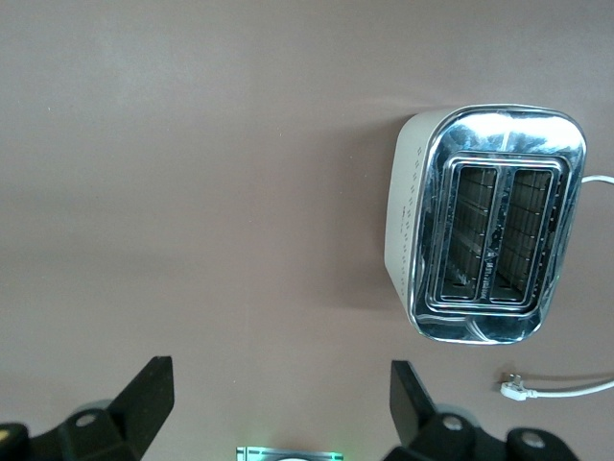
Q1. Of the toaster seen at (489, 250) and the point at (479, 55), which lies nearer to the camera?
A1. The toaster seen at (489, 250) is nearer the lens.

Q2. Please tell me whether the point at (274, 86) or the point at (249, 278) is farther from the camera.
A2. The more distant is the point at (249, 278).

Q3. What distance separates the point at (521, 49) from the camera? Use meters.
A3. Approximately 0.483 meters.

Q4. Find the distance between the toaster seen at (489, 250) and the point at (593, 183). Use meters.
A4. About 0.284 meters apart.

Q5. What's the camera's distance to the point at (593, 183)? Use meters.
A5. That's 0.527 meters.

